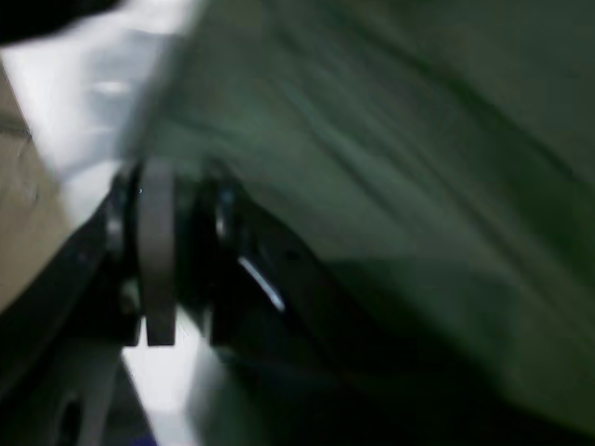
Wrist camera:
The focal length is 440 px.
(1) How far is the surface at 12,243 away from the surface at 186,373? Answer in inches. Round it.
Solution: 55in
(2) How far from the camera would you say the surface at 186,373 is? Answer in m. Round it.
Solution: I'd estimate 0.17m.
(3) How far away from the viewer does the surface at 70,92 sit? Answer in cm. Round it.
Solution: Around 23cm.
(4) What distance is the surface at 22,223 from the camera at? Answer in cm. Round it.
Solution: Somewhere near 127cm.
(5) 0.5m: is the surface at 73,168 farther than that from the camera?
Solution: no
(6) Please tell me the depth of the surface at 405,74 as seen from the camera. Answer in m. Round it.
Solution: It's roughly 0.14m from the lens.
